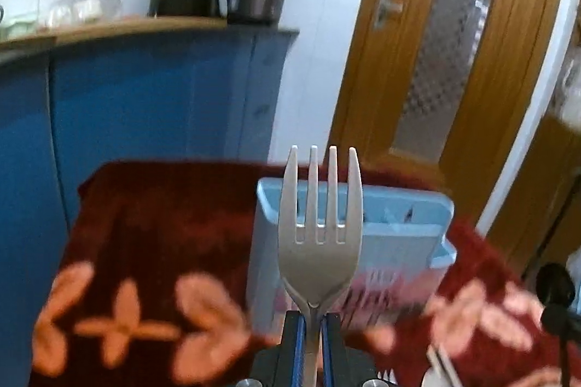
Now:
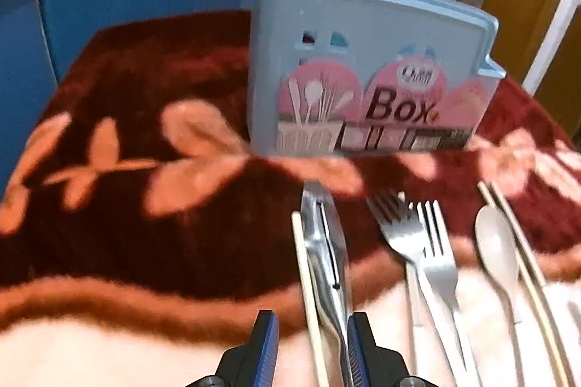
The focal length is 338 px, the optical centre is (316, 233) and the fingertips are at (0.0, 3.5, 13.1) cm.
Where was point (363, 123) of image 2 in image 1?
[339, 310]
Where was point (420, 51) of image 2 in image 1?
[385, 262]
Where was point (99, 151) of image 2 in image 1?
[123, 310]
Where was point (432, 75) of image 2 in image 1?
[393, 275]
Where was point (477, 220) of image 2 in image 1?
[423, 383]
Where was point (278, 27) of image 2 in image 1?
[276, 250]
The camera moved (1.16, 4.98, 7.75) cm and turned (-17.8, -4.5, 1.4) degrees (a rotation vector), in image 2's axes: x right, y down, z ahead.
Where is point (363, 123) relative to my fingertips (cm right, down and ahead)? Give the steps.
In image 1: (339, 310)
Lens distortion: too large to triangulate
Depth ~ 21.5 cm
Right of the camera ~ 3.2 cm
Down from the camera ~ -7.4 cm
From the fingertips = (right, down, depth) - fingertips = (3.2, -7.4, 21.5) - (0.0, 3.5, 13.1) = (3.2, -10.9, 8.4) cm
Between the fingers? no
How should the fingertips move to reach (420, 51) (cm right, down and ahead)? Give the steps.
In image 1: (385, 262)
Lens distortion: too large to triangulate
Depth ~ 17.7 cm
Right of the camera ~ 6.4 cm
Down from the camera ~ -11.1 cm
From the fingertips = (right, down, depth) - fingertips = (6.4, -11.1, 17.7) - (0.0, 3.5, 13.1) = (6.4, -14.6, 4.6) cm
Between the fingers? no
